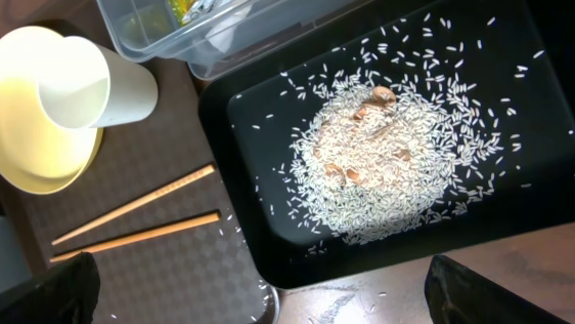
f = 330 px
Query: Using the camera on my hand, how far up or down is the black tray at (539, 10) from where I point, in cm?
Result: 7.1 up
Query: Does the end effector have to travel left to line up with the black tray at (539, 10)? (Y/N)
Result: N.
Query: How far does the arm still need to advance before the fingertips are even with the black tray at (539, 10), in cm?
Result: 18.6
